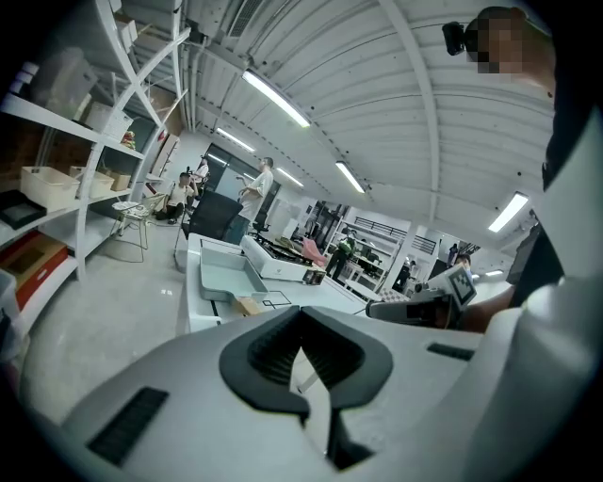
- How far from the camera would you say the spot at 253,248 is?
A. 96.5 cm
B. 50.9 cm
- B
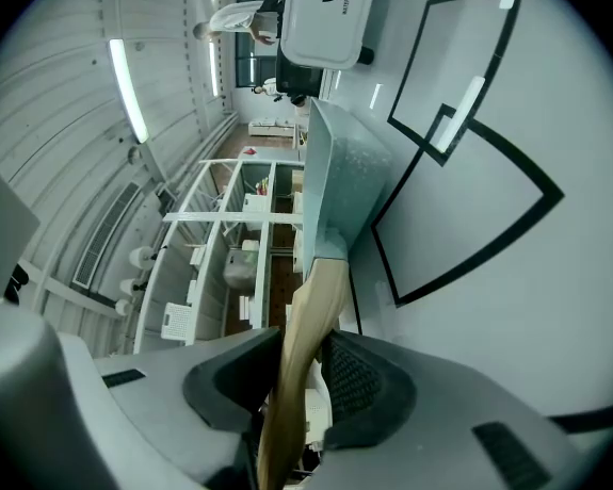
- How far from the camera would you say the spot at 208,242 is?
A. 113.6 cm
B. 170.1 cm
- A
